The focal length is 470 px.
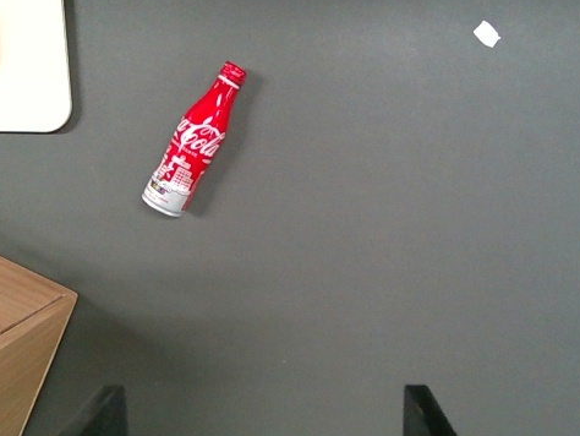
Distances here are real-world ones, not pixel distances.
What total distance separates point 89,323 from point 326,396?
332mm

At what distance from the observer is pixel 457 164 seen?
1.866 ft

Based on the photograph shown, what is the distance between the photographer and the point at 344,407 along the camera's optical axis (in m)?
0.63

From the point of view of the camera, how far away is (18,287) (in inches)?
22.36

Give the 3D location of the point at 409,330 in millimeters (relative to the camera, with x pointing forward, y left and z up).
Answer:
(608, -155, -146)

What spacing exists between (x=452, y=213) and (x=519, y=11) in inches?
9.48

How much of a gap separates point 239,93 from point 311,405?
16.48 inches

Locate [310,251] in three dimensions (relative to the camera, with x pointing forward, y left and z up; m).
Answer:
(0.595, -0.026, -0.043)

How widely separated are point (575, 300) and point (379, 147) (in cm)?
32.0

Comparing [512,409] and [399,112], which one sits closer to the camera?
[399,112]

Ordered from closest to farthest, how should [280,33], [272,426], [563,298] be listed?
[280,33] < [563,298] < [272,426]

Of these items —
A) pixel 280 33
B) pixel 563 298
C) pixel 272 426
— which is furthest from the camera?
pixel 272 426

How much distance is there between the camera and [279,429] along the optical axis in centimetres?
64.1

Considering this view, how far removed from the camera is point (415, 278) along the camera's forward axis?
0.59 m

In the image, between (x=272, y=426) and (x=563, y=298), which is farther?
(x=272, y=426)

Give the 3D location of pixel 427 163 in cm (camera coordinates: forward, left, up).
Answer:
(57.0, -16.6, 6.5)

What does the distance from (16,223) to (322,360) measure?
43.6cm

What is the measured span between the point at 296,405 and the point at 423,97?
431mm

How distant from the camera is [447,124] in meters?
0.56

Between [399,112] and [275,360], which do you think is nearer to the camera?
[399,112]

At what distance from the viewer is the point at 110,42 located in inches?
22.09

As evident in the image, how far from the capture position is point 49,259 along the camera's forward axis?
611 mm

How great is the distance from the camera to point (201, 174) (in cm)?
55.1
